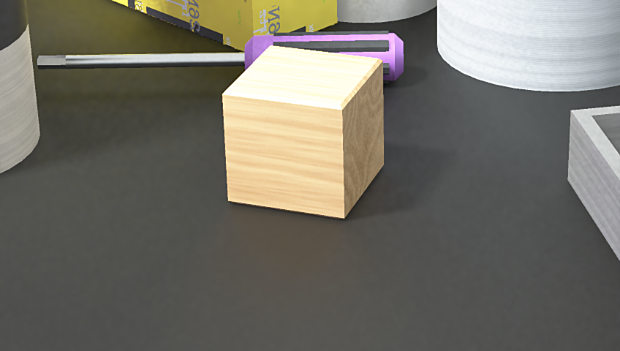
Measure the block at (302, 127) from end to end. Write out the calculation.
Physical size ≈ 5.2 cm
Opposite edges: (293, 211), (312, 50)
Size in the image = √((312 − 293)² + (211 − 50)²) = 162 px
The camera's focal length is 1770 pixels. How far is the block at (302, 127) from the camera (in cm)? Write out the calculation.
Distance = focal length × physical size ÷ size in the image = 1770 × 5.2 ÷ 162 = 56.8 cm
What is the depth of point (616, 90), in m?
0.61
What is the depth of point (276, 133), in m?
0.52
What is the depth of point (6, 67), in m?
0.55
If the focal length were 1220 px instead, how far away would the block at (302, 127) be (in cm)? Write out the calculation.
Distance = focal length × physical size ÷ size in the image = 1220 × 5.2 ÷ 162 = 39.2 cm
